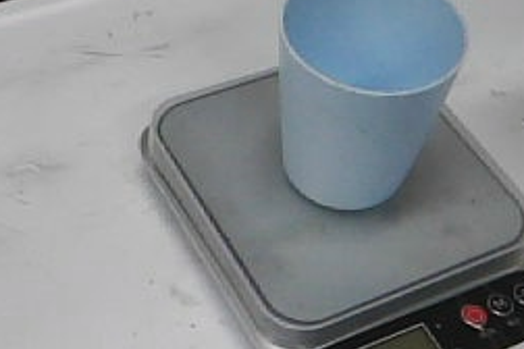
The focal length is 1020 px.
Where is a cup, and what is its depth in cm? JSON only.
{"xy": [373, 42], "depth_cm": 44.3}
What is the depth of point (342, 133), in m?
0.408
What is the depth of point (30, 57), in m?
0.554
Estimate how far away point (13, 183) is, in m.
0.500
